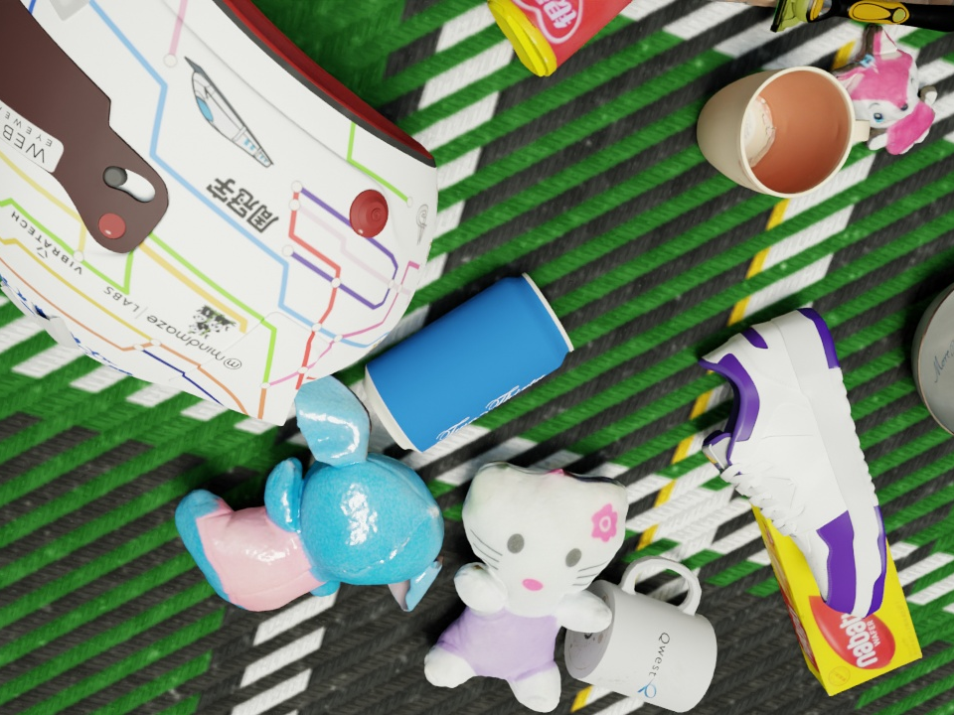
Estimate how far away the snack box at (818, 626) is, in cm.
80.0
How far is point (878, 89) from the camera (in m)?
0.664
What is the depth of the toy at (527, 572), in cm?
73.5
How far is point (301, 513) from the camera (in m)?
0.629
